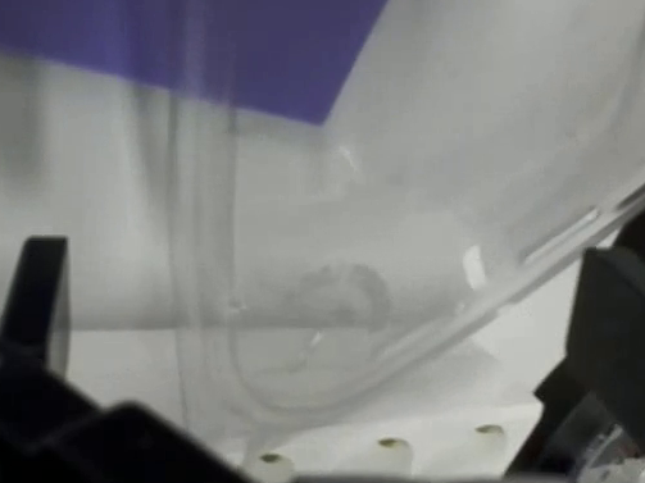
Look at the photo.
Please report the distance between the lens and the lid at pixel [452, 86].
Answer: Estimated at 25.2 centimeters.
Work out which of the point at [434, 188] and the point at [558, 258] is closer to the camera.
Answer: Should be the point at [434, 188].
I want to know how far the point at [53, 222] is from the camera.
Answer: Maybe 19.3 centimeters.
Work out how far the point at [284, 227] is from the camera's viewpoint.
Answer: The depth is 24.2 centimeters.
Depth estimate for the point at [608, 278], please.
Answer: It's 16.0 centimeters away.
